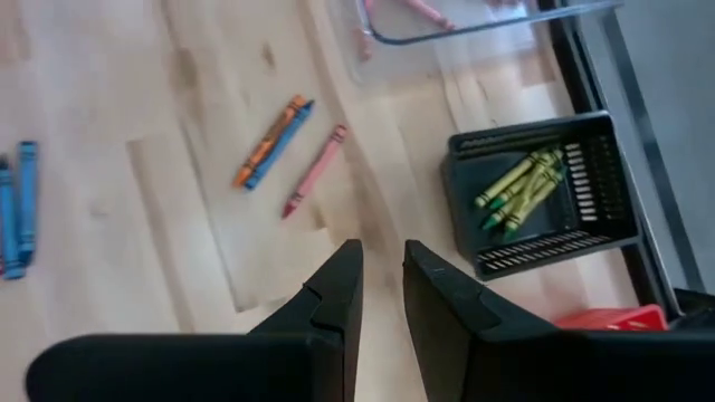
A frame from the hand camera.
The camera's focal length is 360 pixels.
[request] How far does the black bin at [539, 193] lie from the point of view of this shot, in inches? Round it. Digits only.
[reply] 13
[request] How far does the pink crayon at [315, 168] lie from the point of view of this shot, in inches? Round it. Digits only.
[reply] 12
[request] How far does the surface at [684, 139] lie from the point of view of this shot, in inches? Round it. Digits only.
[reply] 57
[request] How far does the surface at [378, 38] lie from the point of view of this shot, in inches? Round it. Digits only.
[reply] 9
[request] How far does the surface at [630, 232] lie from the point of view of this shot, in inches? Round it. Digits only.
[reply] 12
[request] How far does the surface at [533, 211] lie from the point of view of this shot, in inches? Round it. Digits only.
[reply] 13
